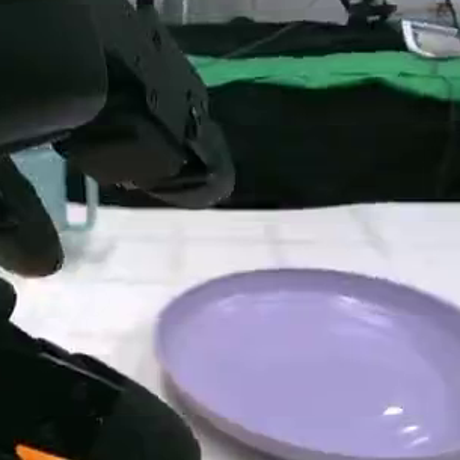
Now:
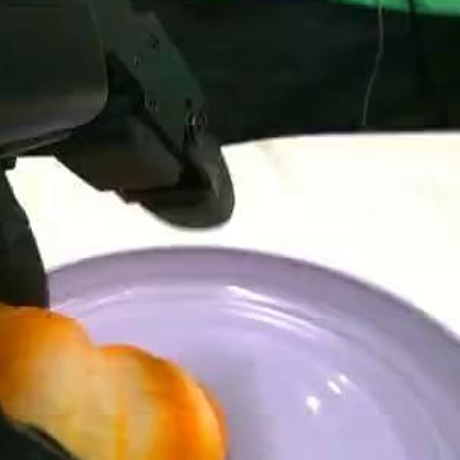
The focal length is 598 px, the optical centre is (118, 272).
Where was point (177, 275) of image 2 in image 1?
[294, 287]
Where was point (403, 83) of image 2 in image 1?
out of view
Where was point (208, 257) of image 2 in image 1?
[316, 276]
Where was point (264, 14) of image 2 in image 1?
[353, 104]
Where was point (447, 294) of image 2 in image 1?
out of view
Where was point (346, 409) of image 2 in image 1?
[407, 366]
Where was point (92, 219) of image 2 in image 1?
[227, 253]
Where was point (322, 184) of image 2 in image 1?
[398, 238]
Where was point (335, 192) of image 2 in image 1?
[408, 244]
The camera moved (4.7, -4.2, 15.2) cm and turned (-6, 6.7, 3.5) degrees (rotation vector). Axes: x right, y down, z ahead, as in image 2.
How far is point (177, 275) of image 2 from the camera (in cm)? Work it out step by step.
Same point in image 1: (294, 287)
Lens distortion: small
Without the rotation = (294, 287) rotated by (6, -6.7, -3.5) degrees = (219, 216)
Disparity in y = 216 - 275 = -59 px
Pixels from centre = 216 - 272 = -56 px
Depth = (focal length · move down - pixels from centre · move ahead) / disparity = (598 · (-4.2) - (-56) · 15.2) / (-59) = (-2511.6 - (-851.2)) / (-59) = -1660.4 / (-59) = 28.1 cm
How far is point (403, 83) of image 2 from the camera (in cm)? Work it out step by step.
Same point in image 1: out of view, so can't triangulate
Estimated depth ≈ 68.7 cm
